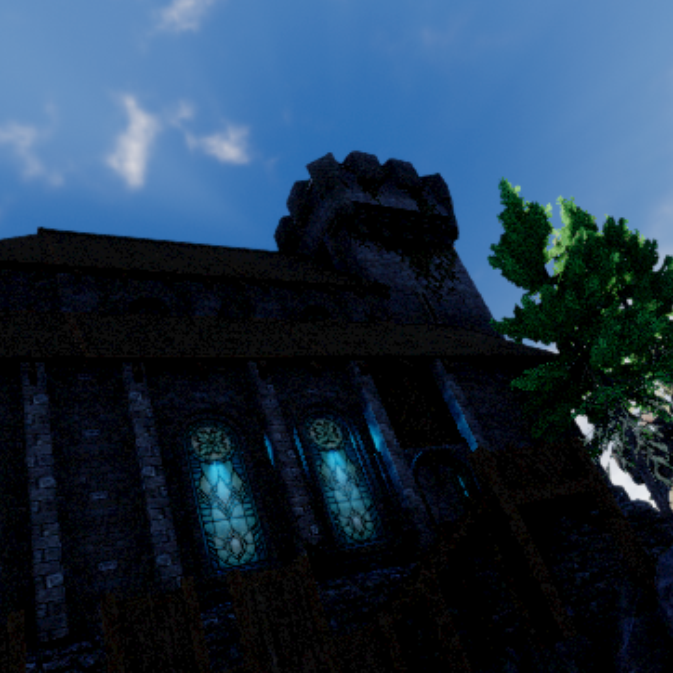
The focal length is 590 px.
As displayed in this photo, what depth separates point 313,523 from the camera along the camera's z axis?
42.9 feet

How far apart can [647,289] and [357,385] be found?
450 inches

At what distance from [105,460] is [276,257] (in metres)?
16.6

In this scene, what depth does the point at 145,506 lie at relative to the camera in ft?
40.0

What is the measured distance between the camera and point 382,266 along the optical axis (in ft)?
87.2

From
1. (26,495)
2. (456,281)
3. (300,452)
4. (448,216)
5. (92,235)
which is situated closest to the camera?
(26,495)

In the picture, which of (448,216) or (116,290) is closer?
(116,290)

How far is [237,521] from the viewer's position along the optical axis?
13025 millimetres

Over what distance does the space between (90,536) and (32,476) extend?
156 centimetres

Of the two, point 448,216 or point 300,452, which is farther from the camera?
point 448,216

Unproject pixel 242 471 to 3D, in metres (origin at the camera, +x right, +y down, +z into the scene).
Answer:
(-2.15, 3.16, 13.92)

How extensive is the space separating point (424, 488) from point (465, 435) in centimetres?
988

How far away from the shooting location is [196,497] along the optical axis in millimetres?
13081

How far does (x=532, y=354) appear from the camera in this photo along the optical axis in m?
20.6

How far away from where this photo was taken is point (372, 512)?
1440 centimetres

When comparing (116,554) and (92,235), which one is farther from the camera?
(92,235)

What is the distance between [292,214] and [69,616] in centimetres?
2295

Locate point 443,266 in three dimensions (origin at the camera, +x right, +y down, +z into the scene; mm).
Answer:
(5195, -3299, 28484)

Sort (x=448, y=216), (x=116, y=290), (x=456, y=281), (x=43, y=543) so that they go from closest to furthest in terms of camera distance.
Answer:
(x=43, y=543)
(x=116, y=290)
(x=456, y=281)
(x=448, y=216)

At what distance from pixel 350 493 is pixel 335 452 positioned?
3.90 ft

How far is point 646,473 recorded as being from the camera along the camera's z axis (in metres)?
14.5

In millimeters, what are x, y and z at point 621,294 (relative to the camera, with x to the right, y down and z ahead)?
(11109, -1634, 22394)

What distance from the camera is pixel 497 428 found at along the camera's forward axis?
18.0m
